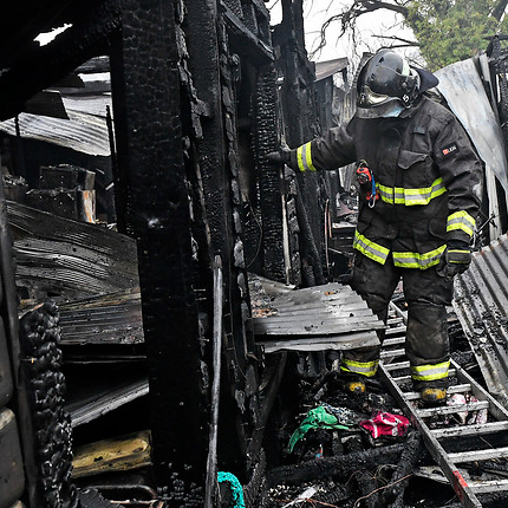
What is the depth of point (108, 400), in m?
3.08
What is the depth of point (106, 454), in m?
3.00
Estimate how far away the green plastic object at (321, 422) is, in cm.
419.5
